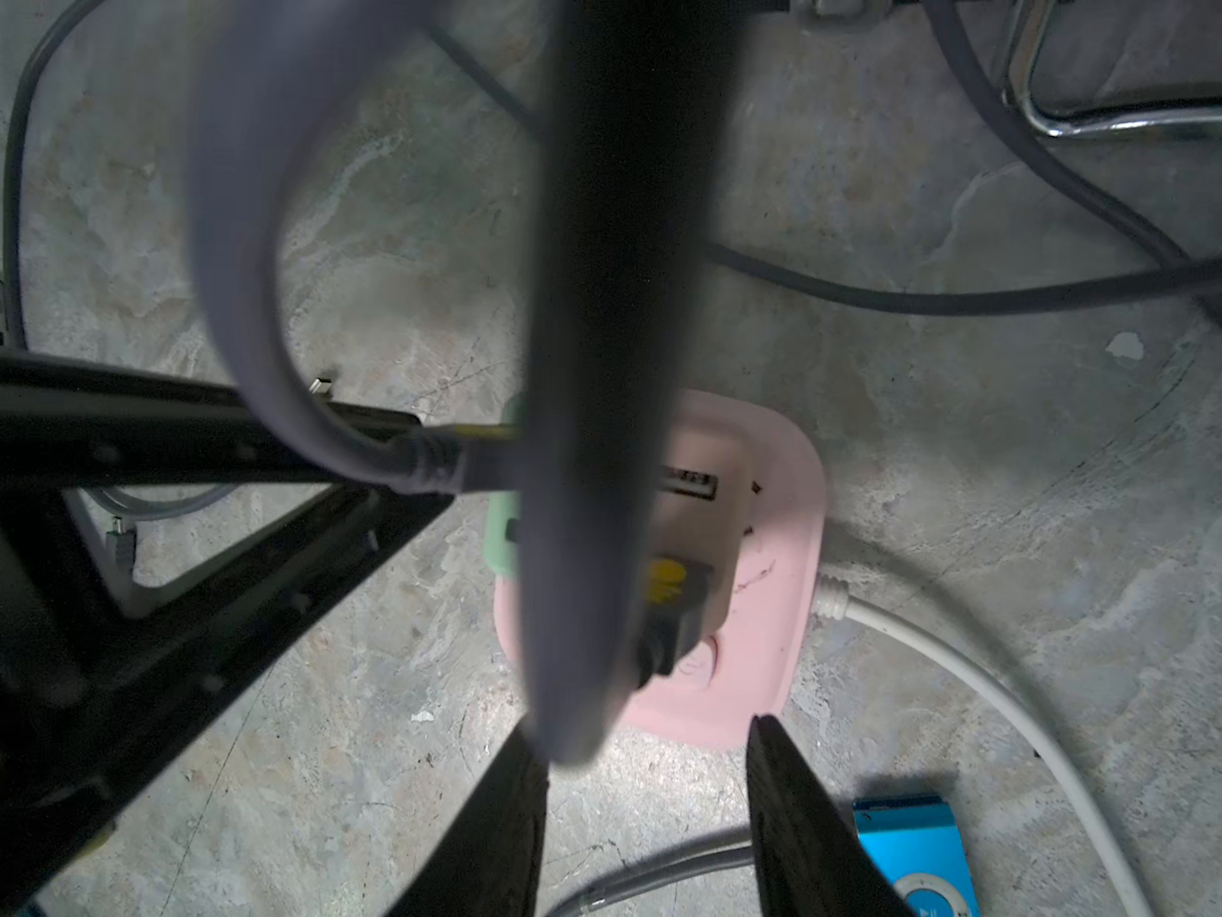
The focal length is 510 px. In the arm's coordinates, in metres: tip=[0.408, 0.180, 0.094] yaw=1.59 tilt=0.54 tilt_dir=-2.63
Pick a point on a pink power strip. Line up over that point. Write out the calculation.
Pink power strip: at (730, 679)
Where the gripper would land: (694, 645)
Gap right in the picture ≈ 0.009 m
Gap up in the picture ≈ -0.010 m
Picture right, in the arm's axes = (cos(yaw), sin(yaw)) = (cos(1.59), sin(1.59)) = (-0.019, 1.000)
Picture up, in the arm's axes = (-sin(yaw), cos(yaw)) = (-1.000, -0.019)
Move = gap right × picture right + gap up × picture up = 0.009 × (-0.019, 1.000) + (-0.010) × (-1.000, -0.019) = (0.010, 0.009) m
New position = tip + move = (0.408, 0.180) + (0.010, 0.009) = (0.418, 0.189) m
Length of the move = √(0.010² + 0.009²) = 0.013 m
Lined up before the move (within 0.02 m)? 0.013 < 0.02, so yes
